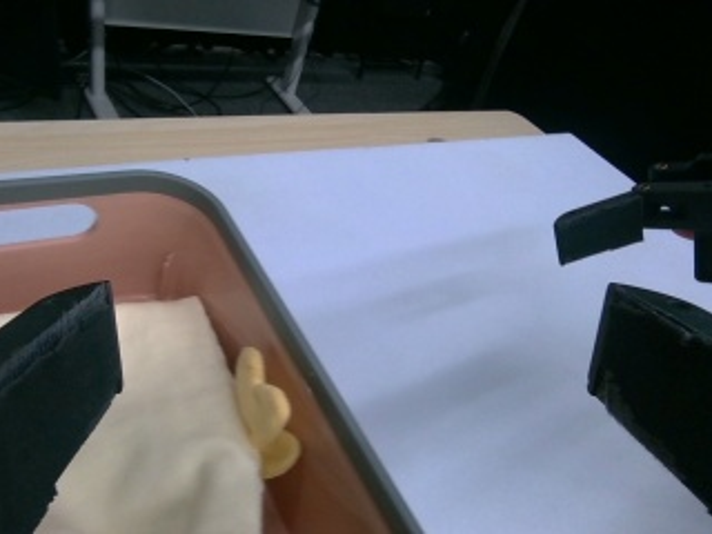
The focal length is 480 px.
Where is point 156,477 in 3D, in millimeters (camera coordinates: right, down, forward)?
(-77, 81, 180)

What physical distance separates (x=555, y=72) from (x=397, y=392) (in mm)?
1393

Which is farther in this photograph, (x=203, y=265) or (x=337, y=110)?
(x=337, y=110)

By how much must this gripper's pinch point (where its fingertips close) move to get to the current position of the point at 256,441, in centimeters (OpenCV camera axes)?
(-3.9, 6.3, 7.8)

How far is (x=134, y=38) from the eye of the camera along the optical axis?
181.0 centimetres

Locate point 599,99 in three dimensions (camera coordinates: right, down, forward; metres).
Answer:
(0.644, -0.448, 1.343)

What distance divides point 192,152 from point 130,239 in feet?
0.704

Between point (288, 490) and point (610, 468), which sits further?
point (610, 468)

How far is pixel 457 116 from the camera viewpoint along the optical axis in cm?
71.4

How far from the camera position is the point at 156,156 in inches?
16.69

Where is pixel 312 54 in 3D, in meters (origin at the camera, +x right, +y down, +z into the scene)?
(-0.214, -1.028, 2.322)

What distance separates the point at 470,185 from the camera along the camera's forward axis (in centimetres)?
54.2

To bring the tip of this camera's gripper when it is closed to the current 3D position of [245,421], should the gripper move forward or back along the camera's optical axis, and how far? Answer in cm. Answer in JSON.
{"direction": "forward", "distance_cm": 8.4}

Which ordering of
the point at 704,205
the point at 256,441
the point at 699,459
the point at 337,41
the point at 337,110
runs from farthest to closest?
the point at 337,41
the point at 337,110
the point at 704,205
the point at 256,441
the point at 699,459

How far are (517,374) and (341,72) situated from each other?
222.8 cm

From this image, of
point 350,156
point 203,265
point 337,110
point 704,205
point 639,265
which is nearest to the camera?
point 704,205

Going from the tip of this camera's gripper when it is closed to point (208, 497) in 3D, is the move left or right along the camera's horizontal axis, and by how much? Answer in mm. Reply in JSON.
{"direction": "left", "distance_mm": 53}

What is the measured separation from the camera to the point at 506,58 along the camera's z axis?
154.3 cm

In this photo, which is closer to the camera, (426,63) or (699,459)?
(699,459)

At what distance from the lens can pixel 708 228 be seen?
217 millimetres

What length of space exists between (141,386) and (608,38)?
4.839 feet

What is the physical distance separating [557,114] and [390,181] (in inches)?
45.39

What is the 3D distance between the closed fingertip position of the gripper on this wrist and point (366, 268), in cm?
27.4

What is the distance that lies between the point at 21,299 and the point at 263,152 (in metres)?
0.291

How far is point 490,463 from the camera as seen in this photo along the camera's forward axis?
11.93 inches

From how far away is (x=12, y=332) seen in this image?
64 mm

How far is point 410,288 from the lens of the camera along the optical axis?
390 millimetres
